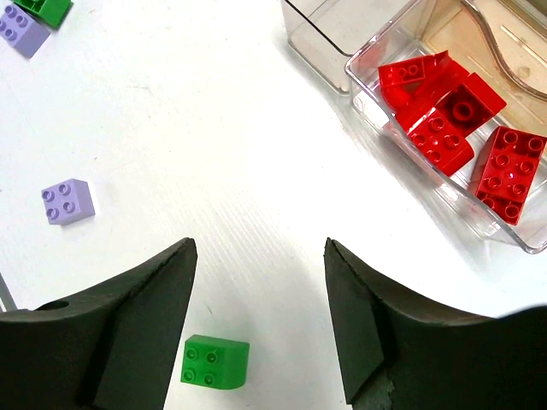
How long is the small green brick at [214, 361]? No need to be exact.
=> 5 centimetres
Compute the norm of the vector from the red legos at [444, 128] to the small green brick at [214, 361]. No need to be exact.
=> 24 centimetres
